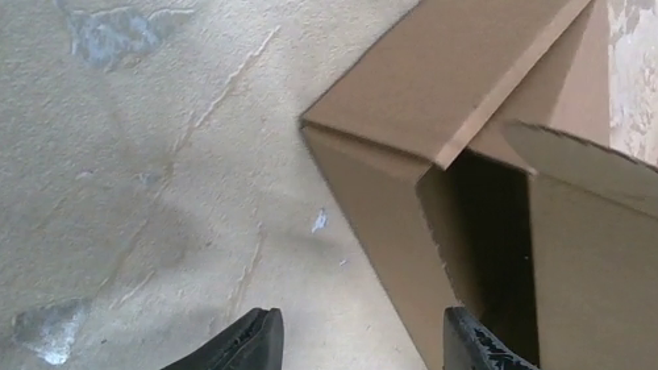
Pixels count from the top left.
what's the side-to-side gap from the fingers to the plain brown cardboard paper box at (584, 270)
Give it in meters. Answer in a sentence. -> Taken left-right from the claw, the plain brown cardboard paper box at (584, 270) is located 0.056 meters to the right.
